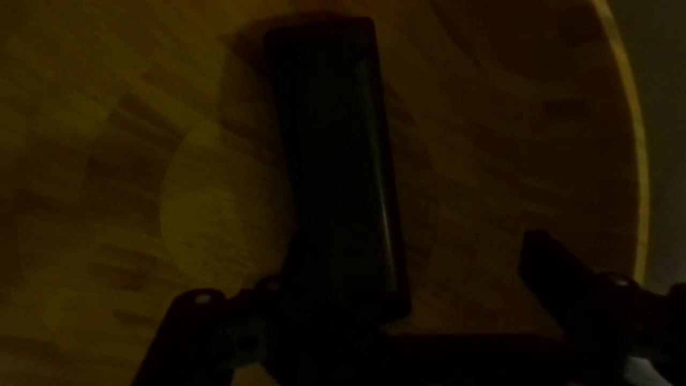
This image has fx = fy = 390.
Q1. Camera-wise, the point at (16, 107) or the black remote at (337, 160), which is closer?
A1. That would be the point at (16, 107).

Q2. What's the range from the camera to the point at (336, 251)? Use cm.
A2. It's about 21.4 cm away.

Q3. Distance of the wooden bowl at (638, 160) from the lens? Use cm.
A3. Looks like 17.3 cm.

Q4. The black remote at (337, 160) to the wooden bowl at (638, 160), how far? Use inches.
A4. Around 5.3 in, point to point.

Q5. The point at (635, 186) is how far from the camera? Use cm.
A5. About 17.5 cm.

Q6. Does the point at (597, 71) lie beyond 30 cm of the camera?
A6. nope

